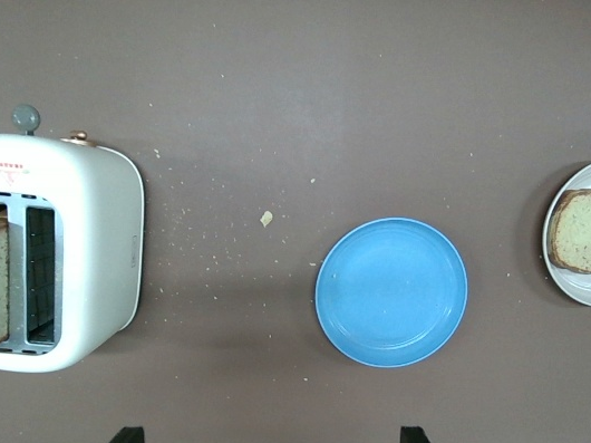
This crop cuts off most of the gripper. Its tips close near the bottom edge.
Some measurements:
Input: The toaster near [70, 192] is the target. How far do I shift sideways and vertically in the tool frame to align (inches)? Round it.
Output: Shift 8 inches left and 4 inches up.
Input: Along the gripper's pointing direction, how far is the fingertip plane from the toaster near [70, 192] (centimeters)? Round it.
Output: Close to 23 centimeters.
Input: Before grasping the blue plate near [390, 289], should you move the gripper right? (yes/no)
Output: Yes
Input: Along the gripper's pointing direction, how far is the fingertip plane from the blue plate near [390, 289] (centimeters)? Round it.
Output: 41 centimeters or so.
